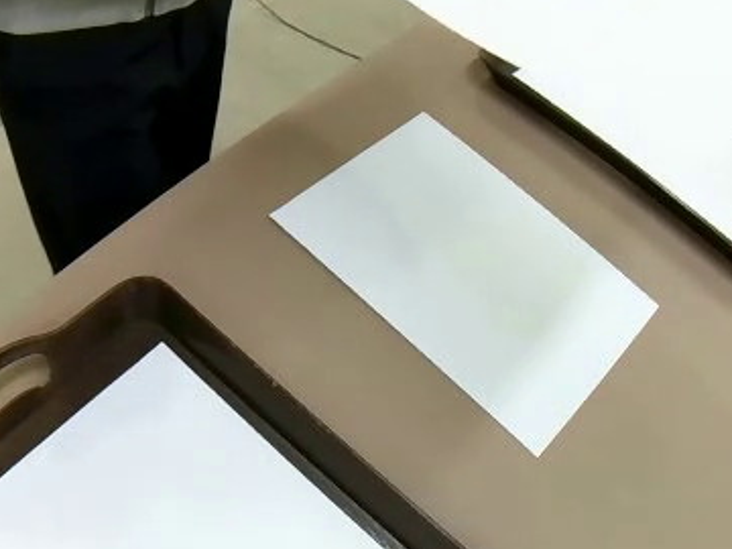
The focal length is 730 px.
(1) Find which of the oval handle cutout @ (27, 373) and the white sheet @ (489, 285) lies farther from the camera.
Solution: the white sheet
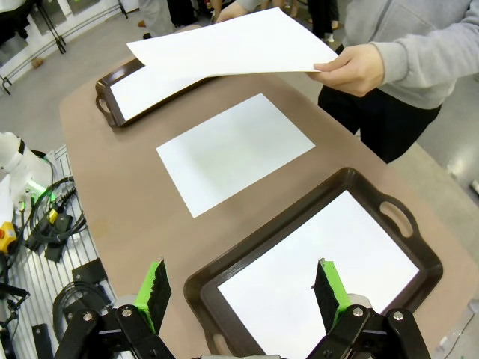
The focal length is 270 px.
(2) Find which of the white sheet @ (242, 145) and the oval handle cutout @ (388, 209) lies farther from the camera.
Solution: the white sheet
